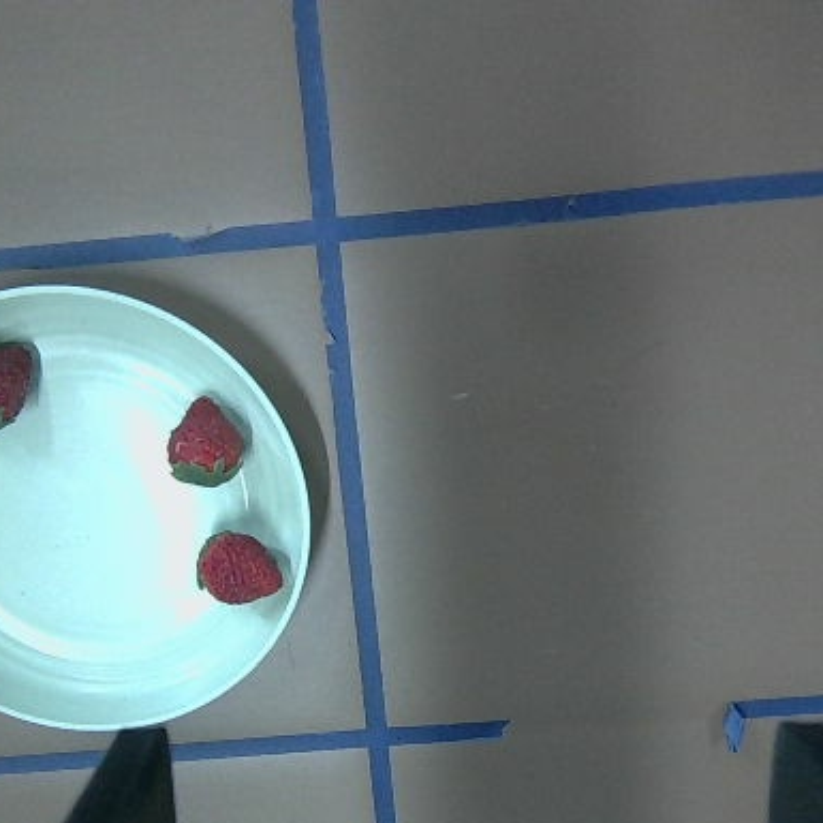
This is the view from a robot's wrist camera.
**Question:** What is the Euclidean distance from the gripper fingertips to the plate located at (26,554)? I need it in inches. Format: JSON
**Answer:** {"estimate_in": 13.3}

**Question:** What is the Euclidean distance from the gripper fingertips to the strawberry located at (236,567)? I need it in inches. Format: JSON
**Answer:** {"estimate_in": 10.7}

